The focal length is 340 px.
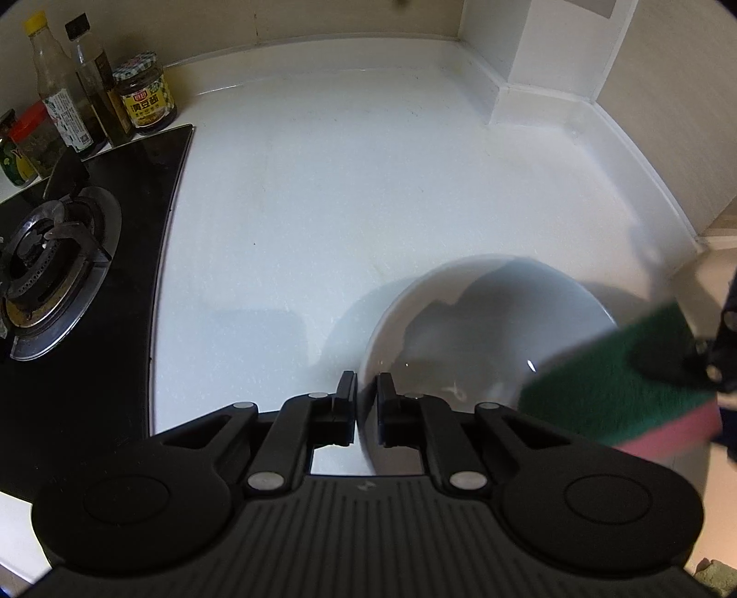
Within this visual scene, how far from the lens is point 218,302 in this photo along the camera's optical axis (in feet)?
0.770

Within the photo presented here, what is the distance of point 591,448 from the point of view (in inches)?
2.41

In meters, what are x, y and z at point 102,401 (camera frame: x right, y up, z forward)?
(-0.195, -0.074, 0.188)

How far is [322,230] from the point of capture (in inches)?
10.54

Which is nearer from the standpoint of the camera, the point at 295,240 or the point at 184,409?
the point at 184,409

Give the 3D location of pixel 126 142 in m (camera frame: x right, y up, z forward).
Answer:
(-0.313, 0.205, 0.326)

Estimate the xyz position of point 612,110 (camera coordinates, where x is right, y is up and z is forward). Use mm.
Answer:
(307, 240, 300)

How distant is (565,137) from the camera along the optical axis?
1.177 feet

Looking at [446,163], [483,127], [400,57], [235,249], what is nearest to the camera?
[235,249]

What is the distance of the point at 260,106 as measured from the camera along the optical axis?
349 mm

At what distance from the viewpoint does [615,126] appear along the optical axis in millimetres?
300

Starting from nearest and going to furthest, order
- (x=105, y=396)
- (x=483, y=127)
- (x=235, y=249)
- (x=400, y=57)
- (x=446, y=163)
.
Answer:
(x=105, y=396) < (x=235, y=249) < (x=446, y=163) < (x=483, y=127) < (x=400, y=57)

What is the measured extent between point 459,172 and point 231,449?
309mm

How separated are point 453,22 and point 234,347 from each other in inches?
18.98

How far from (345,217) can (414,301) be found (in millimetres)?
132

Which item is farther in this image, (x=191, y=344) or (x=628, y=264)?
(x=628, y=264)

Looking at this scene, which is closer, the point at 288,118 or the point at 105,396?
the point at 105,396

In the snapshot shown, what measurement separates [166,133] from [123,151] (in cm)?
6.3

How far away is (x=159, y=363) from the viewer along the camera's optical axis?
0.210 meters

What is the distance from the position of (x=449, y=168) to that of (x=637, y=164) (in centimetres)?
23.3

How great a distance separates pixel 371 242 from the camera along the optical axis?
0.264 m

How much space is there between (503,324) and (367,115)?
11.11 inches

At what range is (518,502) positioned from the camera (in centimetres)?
5.1
